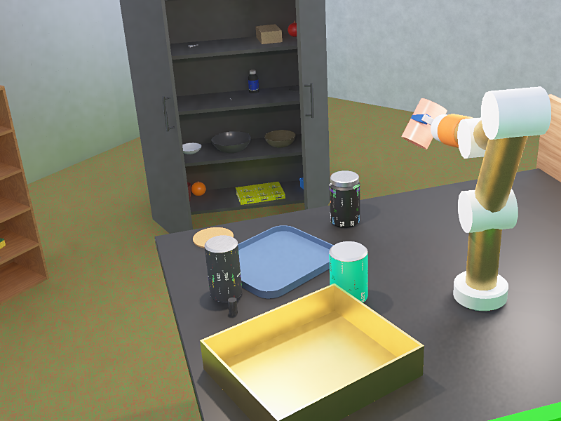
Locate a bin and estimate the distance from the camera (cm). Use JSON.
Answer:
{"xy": [312, 358], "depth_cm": 127.5}

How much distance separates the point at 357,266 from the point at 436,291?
0.624 ft

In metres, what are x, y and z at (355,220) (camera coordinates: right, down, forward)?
(0.177, 0.024, 1.701)

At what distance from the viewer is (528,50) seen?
162.08 inches

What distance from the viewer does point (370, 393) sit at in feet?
3.809

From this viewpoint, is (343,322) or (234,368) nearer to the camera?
(234,368)

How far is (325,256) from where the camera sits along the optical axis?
62.52 inches

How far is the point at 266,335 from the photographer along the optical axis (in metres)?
1.322

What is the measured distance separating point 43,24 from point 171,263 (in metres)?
2.726

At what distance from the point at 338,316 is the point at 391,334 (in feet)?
0.496

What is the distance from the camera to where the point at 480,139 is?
4.414 feet

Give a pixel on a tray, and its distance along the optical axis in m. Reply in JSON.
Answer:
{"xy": [281, 260], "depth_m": 1.582}

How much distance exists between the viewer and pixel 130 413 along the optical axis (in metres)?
2.331

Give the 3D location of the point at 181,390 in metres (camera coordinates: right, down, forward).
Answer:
(-0.332, 0.601, 2.417)

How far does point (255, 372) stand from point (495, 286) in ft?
1.621

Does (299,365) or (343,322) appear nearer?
(299,365)

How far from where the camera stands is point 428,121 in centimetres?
158.5

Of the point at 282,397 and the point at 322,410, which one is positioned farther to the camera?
the point at 282,397

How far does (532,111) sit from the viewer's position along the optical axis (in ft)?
3.704
